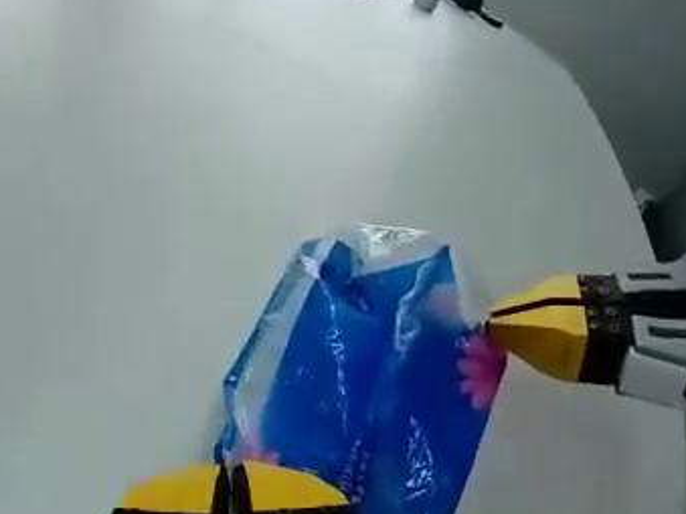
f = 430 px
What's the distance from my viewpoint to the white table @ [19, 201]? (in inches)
From the viewpoint of this photo, the white table @ [19, 201] is 6.6 inches away.
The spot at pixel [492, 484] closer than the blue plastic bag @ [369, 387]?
No
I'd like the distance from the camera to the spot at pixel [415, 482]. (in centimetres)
The range from the camera to the spot at pixel [415, 482] is 13.6 centimetres.
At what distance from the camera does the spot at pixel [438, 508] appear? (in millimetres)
From where the picture was taken, the spot at pixel [438, 508] is about 135 millimetres away.
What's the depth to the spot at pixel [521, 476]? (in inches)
From the viewpoint of this photo, the spot at pixel [521, 476] is 7.8 inches away.
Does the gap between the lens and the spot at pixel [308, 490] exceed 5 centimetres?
Yes
